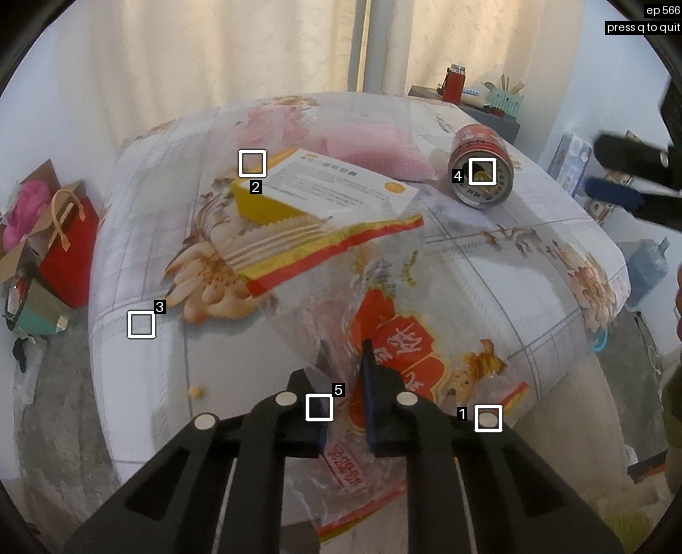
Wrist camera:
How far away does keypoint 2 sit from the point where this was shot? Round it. About 0.22 metres.
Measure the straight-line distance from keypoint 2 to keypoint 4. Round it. Close to 0.21 metres.
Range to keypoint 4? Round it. The depth is 0.18 metres.
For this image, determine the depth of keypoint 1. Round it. It's about 0.06 metres away.
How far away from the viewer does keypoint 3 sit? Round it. Approximately 0.12 metres.
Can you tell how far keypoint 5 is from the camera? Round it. Approximately 0.08 metres.
